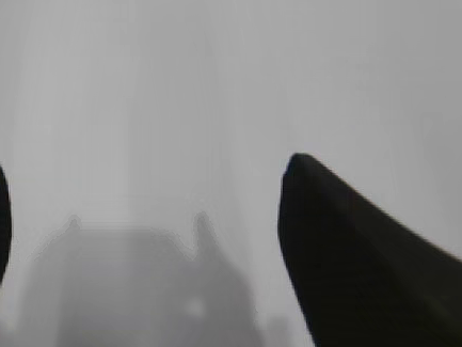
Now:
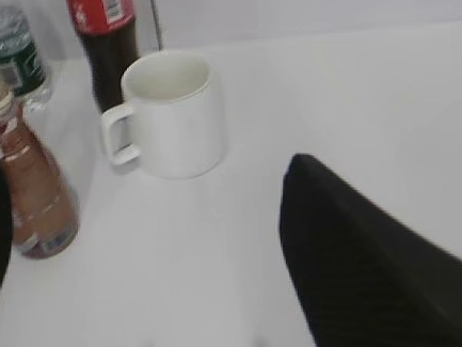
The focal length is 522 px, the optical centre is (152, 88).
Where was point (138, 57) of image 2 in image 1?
out of view
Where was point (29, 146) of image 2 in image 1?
out of view
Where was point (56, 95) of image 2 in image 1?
out of view
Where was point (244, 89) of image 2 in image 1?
out of view
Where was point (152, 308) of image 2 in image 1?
[34, 43]
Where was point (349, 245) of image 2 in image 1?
on the gripper
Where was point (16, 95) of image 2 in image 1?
out of view
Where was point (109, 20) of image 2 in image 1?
out of view
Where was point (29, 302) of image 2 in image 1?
out of view
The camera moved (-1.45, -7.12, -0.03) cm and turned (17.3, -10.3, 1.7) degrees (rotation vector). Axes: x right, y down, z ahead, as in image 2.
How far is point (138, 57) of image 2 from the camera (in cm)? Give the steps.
Same point in image 1: out of view, so can't triangulate
Estimated depth ≈ 52.0 cm
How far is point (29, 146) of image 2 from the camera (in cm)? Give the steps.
Same point in image 1: out of view, so can't triangulate
Estimated depth ≈ 36.9 cm
